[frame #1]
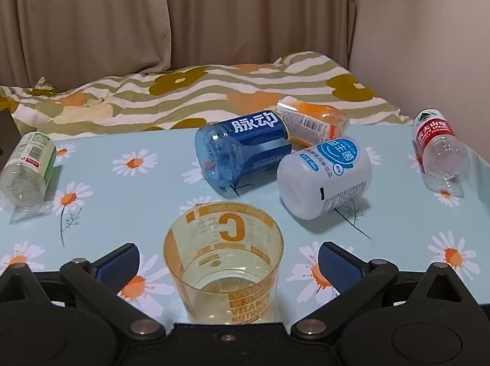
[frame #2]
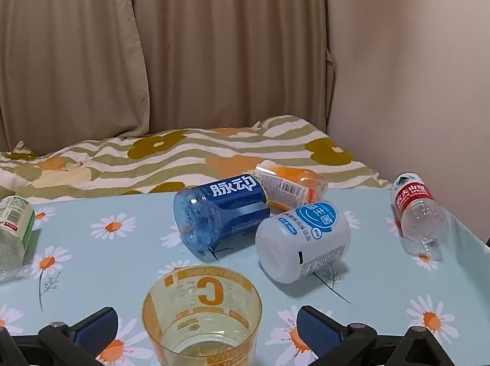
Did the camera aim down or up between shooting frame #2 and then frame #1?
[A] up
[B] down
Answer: B
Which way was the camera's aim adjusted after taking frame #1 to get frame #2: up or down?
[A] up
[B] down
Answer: A
